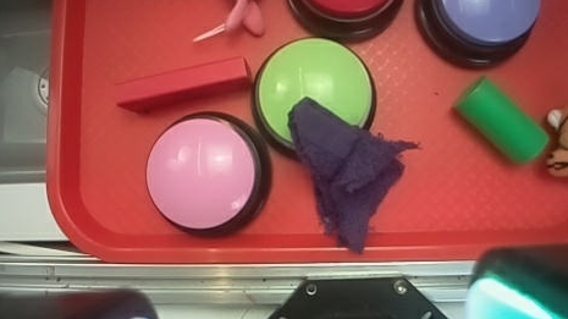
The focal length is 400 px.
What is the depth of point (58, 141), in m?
0.28
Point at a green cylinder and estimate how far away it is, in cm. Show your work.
Location: (501, 119)
Endpoints: (467, 90), (539, 156)
Apparent size = √((539 − 467)² + (156 − 90)²) = 98 px
True size ≈ 6.7 cm
Distance = focal length × true size ÷ apparent size = 400 × 6.7 ÷ 98 = 27.3 cm
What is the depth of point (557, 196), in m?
0.29
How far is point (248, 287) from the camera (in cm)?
28.5
